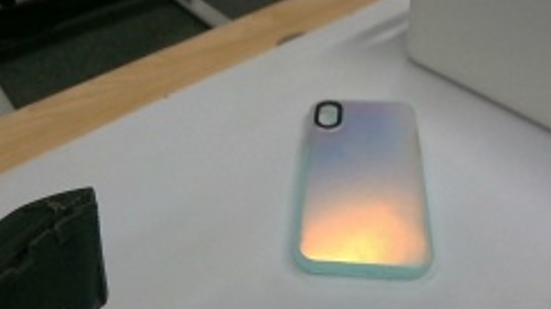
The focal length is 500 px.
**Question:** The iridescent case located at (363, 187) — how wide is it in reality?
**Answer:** 0.077m

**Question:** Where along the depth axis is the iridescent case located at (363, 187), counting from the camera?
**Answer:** 0.298m

